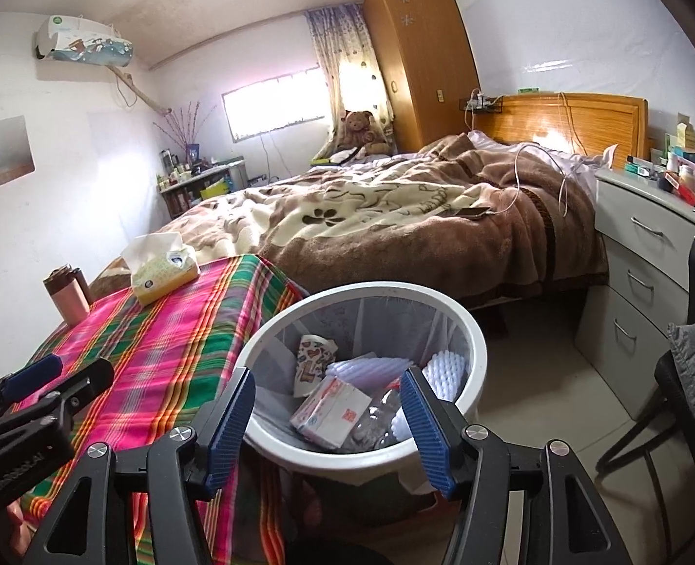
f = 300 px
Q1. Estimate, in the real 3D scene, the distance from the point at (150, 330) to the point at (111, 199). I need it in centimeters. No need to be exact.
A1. 191

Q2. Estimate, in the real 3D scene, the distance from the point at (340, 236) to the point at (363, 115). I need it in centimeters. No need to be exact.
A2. 210

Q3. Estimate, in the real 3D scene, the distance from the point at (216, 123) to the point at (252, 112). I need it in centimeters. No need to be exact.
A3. 37

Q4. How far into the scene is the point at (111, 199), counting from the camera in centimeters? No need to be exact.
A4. 157

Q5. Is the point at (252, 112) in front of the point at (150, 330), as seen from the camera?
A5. no

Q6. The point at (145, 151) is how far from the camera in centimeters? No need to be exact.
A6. 200

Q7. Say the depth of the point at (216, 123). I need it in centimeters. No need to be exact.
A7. 239

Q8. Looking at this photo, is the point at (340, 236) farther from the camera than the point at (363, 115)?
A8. no

